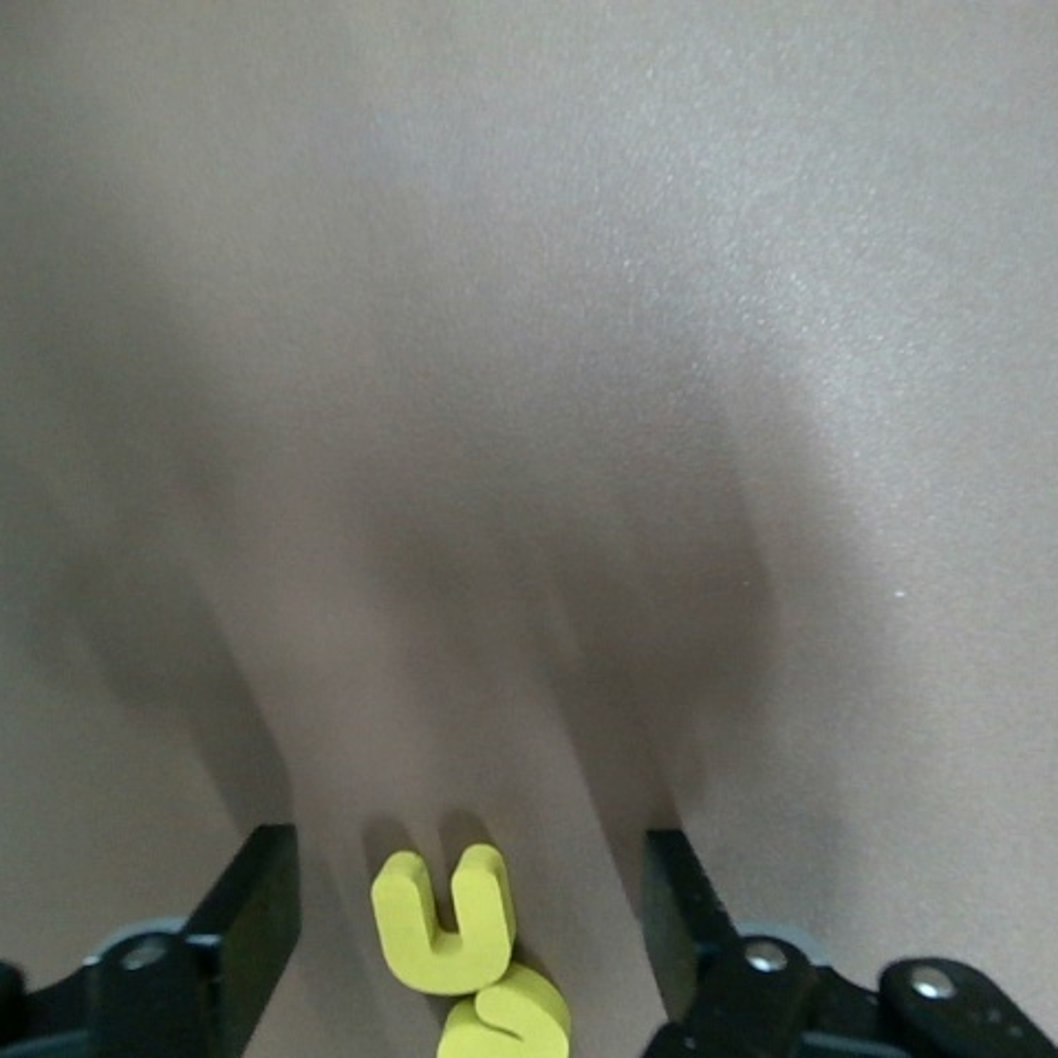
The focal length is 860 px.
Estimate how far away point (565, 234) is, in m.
0.134
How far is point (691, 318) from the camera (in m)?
0.133
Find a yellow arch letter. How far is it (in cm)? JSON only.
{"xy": [435, 959], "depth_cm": 15.1}
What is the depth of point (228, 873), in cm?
13.6
